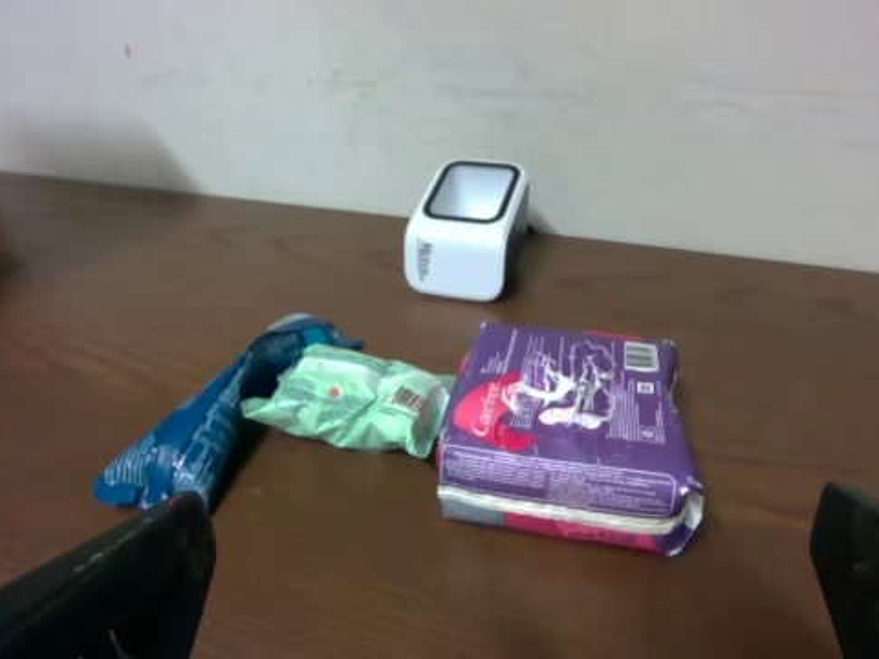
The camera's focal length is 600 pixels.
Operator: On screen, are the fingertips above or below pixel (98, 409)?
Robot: below
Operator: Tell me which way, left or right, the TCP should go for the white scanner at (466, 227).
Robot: left
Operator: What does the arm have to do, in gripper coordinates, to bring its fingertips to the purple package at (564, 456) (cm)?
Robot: 2.7 cm right / 9.5 cm down / 15.0 cm forward
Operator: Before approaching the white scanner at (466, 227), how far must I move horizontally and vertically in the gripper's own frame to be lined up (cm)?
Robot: 3.3 cm left / 5.5 cm down
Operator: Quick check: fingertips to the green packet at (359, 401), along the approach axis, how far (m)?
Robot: about 0.218 m
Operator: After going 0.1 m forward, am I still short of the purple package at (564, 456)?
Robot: yes
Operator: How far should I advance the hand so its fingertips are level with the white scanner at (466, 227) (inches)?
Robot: about 15.6 in
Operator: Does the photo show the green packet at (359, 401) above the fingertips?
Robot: yes
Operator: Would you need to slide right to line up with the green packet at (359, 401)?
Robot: no
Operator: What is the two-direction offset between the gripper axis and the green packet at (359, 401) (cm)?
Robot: 8.3 cm left / 10.8 cm down
